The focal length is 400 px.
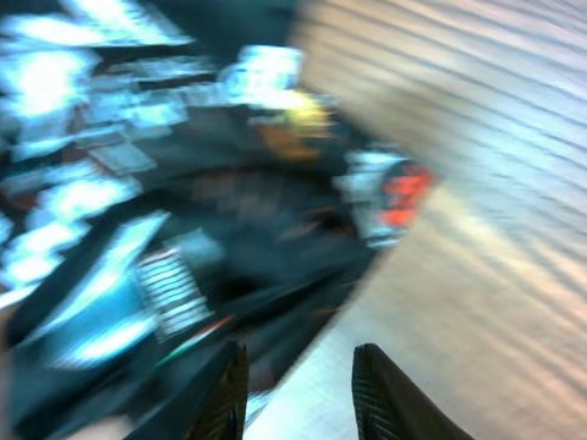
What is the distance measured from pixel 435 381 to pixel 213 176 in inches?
5.43

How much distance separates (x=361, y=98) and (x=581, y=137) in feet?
0.28

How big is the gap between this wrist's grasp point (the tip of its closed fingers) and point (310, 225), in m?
0.09

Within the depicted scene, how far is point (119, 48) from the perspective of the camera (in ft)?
0.64

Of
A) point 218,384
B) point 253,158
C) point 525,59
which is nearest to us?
point 218,384

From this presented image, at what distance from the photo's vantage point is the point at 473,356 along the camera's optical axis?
16.9cm

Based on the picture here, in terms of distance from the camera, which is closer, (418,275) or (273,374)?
(418,275)

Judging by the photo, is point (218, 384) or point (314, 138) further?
point (314, 138)

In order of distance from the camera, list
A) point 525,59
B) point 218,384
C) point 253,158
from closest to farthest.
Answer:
point 218,384 → point 525,59 → point 253,158

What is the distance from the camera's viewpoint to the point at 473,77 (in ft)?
0.51

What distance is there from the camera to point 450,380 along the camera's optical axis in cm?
17.3

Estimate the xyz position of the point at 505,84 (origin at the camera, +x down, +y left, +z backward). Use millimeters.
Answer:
(-53, -83, -152)

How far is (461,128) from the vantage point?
0.16m

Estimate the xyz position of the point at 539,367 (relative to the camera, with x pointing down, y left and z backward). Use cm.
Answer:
(6.1, -10.2, -16.2)

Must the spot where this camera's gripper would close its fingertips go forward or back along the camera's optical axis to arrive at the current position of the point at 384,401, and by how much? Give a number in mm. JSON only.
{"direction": "back", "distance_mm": 24}

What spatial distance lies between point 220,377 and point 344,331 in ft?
0.38

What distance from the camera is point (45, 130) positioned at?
0.21m

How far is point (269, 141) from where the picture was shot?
0.18 metres

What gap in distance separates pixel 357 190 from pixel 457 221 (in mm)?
44

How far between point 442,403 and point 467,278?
0.06m

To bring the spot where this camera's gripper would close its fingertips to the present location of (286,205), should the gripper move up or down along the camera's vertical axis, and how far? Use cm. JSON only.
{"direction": "up", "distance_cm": 4.1}

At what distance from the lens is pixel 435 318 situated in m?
0.17

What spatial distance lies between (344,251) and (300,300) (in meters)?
0.03

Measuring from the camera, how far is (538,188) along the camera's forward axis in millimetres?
154

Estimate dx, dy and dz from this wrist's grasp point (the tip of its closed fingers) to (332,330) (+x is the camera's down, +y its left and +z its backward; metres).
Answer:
(0.017, -0.017, -0.091)

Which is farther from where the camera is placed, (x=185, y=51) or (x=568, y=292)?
(x=185, y=51)

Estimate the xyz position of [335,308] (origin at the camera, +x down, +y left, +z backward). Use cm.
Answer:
(4.1, -2.0, -18.4)
